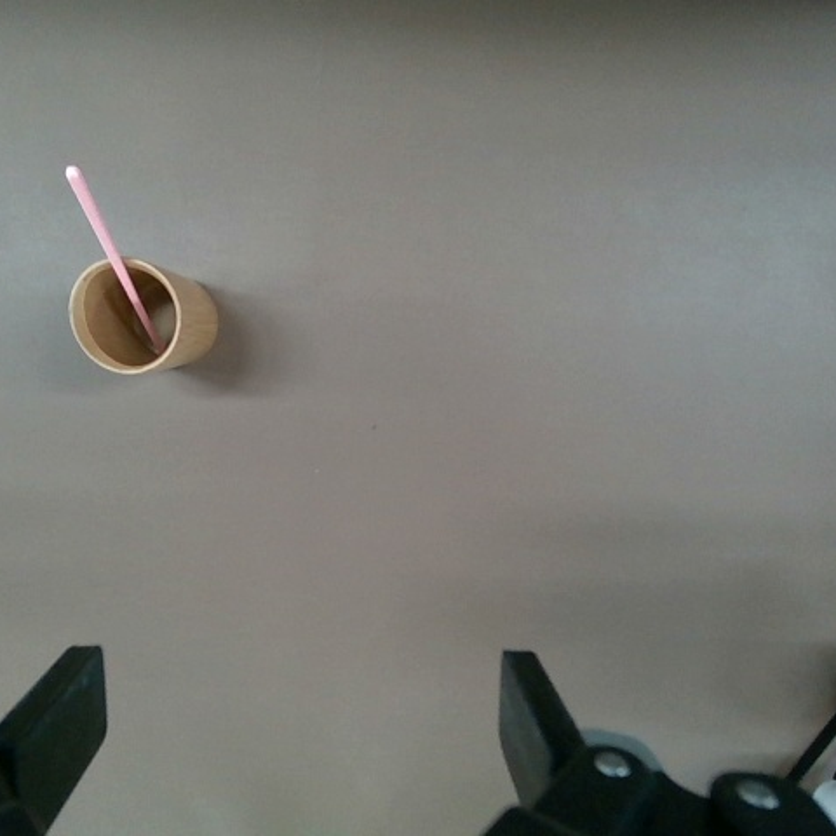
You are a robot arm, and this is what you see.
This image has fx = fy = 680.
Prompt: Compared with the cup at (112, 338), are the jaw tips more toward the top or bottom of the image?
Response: The jaw tips are closer to the bottom edge than the cup at (112, 338).

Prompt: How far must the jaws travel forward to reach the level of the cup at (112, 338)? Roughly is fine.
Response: Looks like 37 centimeters.

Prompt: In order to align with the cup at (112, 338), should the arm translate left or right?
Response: From what I can see, left.

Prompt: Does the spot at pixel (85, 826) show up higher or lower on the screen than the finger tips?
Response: The spot at pixel (85, 826) is lower in the 2D image.

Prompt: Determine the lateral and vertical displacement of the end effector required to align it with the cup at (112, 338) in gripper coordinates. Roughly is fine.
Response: Shift 17 centimeters to the left and 8 centimeters up.

